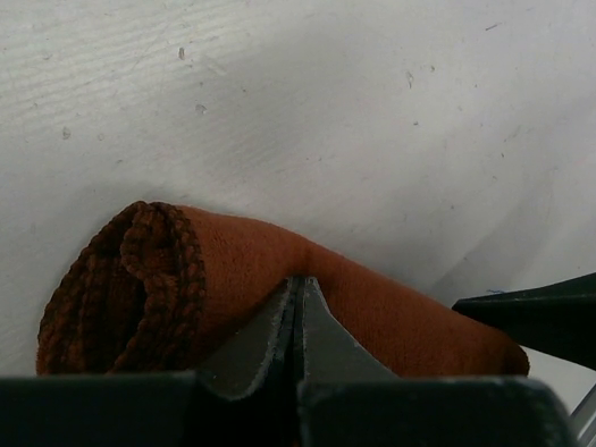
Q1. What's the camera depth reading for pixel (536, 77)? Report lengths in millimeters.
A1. 239 mm

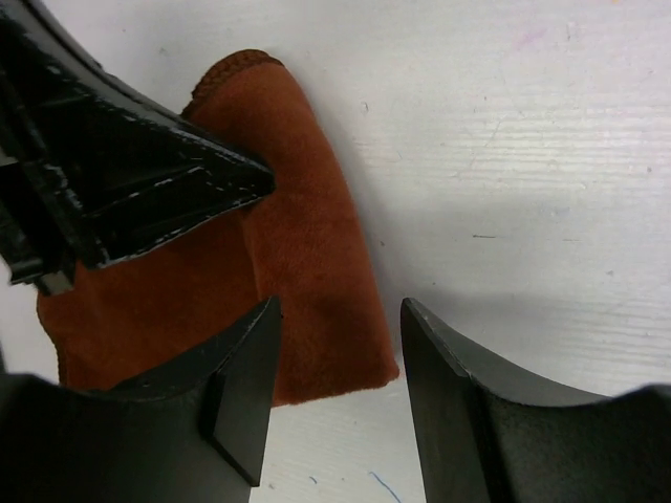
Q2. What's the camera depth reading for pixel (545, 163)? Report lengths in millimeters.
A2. 170 mm

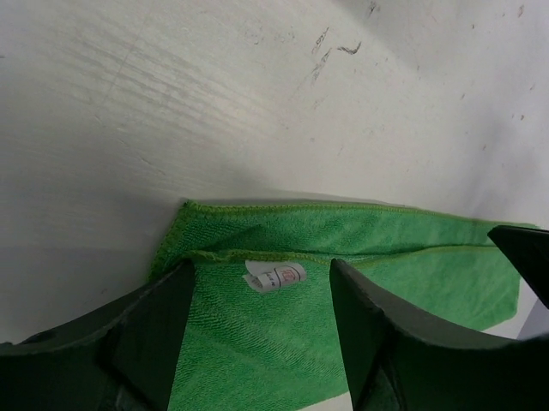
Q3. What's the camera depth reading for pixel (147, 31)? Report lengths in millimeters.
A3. 109 mm

